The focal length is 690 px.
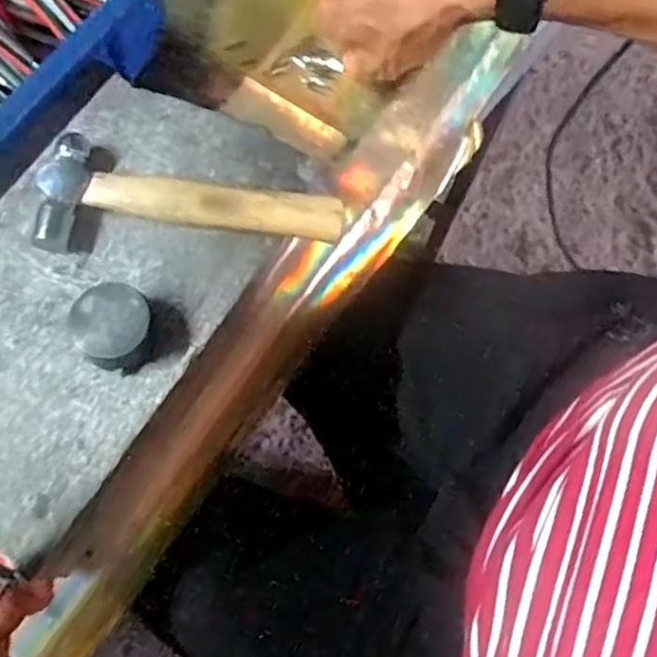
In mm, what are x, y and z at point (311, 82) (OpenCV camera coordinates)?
(-11, -163, 457)

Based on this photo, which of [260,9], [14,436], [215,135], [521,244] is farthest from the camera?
[521,244]

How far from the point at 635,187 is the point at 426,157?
749 mm

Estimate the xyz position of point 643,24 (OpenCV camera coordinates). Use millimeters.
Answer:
(150, -145, 334)

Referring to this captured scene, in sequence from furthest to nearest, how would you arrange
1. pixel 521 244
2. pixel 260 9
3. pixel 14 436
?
pixel 521 244, pixel 260 9, pixel 14 436

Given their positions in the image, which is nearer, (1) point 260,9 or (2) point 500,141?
(1) point 260,9

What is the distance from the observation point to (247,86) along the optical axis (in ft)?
1.47

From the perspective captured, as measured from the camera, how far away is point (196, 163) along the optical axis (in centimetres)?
36.2

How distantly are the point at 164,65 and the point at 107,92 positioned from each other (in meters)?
0.08

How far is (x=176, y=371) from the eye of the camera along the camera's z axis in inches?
12.87

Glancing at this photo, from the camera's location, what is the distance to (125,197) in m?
0.34

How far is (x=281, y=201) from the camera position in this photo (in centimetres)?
34.2

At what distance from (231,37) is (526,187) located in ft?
2.24

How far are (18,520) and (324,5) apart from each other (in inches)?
12.67

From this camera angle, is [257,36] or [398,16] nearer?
[398,16]

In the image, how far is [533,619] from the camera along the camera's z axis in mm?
277

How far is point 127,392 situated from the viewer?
32.3cm

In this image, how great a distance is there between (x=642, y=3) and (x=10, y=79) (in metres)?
0.33

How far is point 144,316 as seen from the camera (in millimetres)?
315

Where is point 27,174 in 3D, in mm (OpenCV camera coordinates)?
(-158, -80, 358)

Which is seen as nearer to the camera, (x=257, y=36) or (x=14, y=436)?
(x=14, y=436)

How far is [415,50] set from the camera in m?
0.39

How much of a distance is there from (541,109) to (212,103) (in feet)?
2.53
